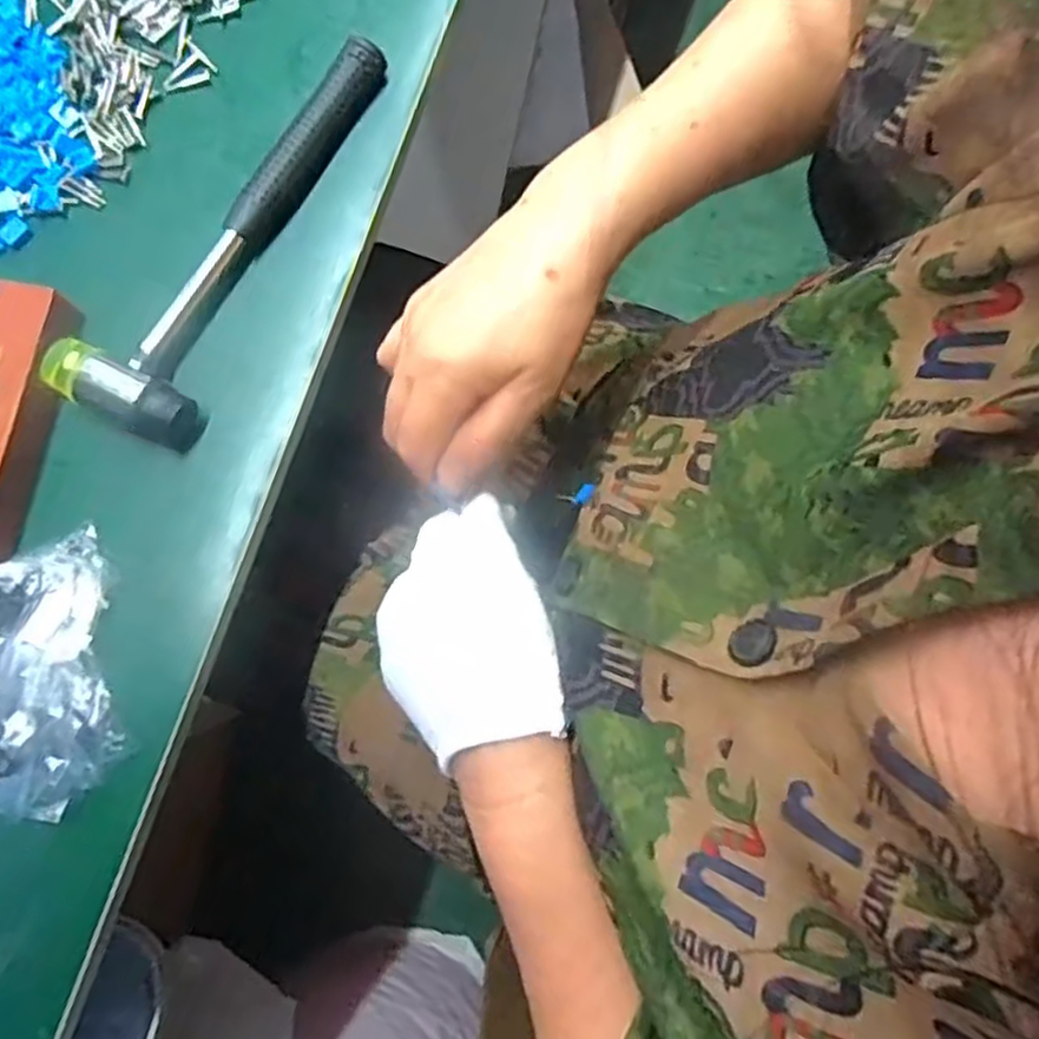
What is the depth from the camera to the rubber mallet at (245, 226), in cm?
40.2
